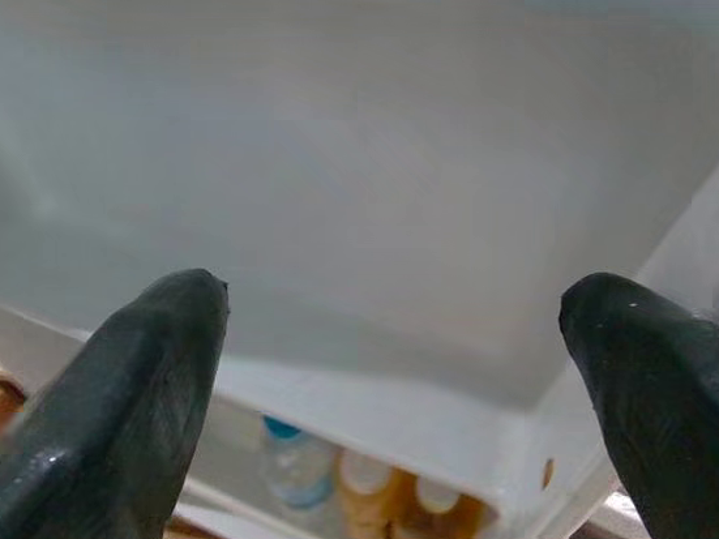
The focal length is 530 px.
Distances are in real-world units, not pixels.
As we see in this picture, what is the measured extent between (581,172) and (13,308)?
300 millimetres

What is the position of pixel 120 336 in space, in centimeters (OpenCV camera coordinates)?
(-3.1, 0.9, 6.8)

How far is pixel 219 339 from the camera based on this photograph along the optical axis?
0.094 metres

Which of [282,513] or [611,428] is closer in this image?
[611,428]

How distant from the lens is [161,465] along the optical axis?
0.070 m

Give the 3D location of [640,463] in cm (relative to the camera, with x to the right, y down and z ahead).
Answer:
(4.0, 2.8, 7.5)

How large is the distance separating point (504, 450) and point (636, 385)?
173 millimetres

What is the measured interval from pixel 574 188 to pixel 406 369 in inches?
5.12

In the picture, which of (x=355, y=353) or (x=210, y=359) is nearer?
(x=210, y=359)

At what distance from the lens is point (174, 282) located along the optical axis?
8.9cm

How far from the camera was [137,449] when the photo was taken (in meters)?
0.063

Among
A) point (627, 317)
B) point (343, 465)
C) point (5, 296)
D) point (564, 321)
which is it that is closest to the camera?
point (627, 317)

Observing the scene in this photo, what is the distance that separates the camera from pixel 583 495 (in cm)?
13.9

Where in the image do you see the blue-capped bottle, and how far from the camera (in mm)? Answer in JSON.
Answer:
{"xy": [289, 465], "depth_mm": 412}

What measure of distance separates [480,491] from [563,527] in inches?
2.74

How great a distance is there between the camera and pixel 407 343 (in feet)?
0.860

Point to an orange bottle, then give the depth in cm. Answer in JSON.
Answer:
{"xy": [364, 495], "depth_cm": 40.7}

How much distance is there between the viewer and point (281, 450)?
1.312ft

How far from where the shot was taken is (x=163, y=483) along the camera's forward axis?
0.071m
